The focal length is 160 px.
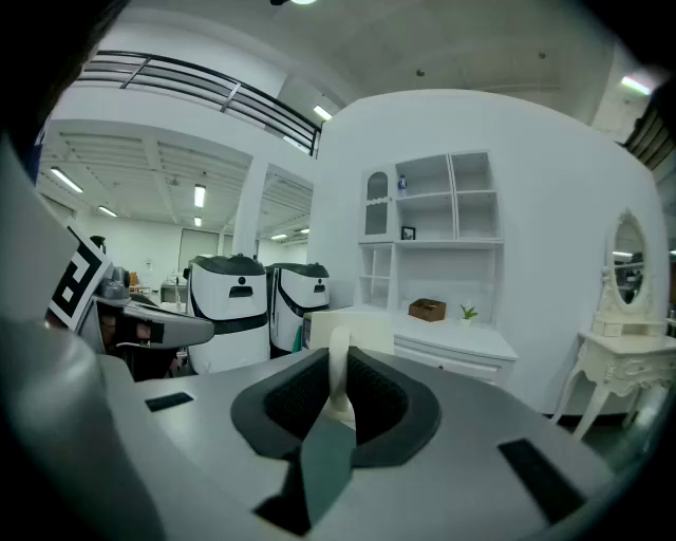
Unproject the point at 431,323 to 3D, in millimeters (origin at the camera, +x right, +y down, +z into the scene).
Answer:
(552, 323, 855)

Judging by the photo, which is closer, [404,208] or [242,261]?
[242,261]

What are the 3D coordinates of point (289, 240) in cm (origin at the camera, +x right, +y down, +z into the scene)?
(-166.4, -100.0, 520.0)

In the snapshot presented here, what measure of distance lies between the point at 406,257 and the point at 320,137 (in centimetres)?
248.2

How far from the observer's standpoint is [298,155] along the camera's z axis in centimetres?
194.5

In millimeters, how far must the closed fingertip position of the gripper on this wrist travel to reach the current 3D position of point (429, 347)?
676

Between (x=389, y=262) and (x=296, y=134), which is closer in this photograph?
(x=389, y=262)

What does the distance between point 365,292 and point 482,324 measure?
35.02 inches

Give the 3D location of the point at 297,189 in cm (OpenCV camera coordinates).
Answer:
(-75.9, -145.2, 265.9)

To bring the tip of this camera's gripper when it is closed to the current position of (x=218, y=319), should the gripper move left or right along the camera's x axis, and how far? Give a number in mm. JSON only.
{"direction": "left", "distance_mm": 750}

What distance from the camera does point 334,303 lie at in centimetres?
179.3

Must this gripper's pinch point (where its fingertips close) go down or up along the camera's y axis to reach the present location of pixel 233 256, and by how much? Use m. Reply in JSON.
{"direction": "up", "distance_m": 0.146}

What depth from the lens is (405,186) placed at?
1086mm

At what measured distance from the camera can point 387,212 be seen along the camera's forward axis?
43.22 inches

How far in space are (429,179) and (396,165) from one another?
304mm

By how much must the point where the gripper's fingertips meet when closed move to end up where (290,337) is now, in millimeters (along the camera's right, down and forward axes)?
(-430, 558, 1244)

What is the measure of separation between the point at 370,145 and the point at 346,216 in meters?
0.90

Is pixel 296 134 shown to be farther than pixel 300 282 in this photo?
Yes

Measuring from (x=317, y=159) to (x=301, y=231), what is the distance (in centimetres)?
264.7

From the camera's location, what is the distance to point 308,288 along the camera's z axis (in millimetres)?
1432

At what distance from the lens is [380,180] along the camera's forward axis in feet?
3.73

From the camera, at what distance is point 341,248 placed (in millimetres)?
1769

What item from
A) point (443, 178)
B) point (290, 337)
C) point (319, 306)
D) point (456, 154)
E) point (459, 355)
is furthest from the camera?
point (319, 306)

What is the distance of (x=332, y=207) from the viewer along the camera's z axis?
1.91 m

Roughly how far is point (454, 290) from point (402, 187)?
2.814ft

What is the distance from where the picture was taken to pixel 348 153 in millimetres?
1782

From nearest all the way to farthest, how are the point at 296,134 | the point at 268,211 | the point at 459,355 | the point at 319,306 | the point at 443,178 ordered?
1. the point at 459,355
2. the point at 443,178
3. the point at 319,306
4. the point at 296,134
5. the point at 268,211
